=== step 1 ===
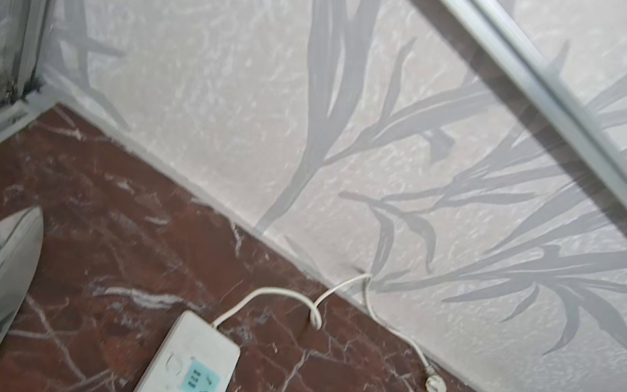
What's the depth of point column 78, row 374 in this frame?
Roughly 30.5 cm
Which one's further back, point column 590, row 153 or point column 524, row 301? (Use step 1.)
Point column 524, row 301
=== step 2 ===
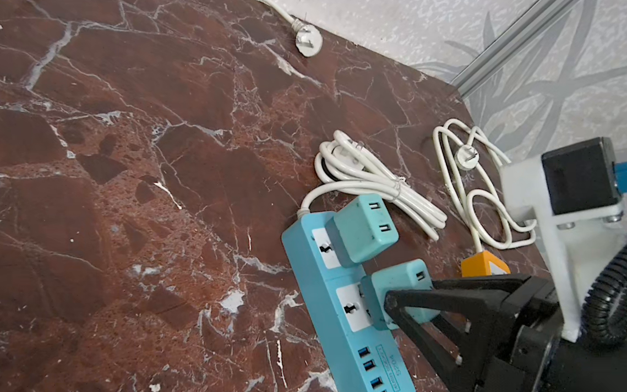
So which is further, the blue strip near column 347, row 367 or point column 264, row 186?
Point column 264, row 186
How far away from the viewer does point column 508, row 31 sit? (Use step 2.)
Roughly 75.6 cm
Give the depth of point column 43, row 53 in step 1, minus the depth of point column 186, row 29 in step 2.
9.8 cm
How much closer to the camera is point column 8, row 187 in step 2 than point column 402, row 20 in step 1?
25.0 cm
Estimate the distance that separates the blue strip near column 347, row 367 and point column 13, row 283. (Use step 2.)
Roughly 22.6 cm
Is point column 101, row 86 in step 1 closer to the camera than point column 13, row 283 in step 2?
No
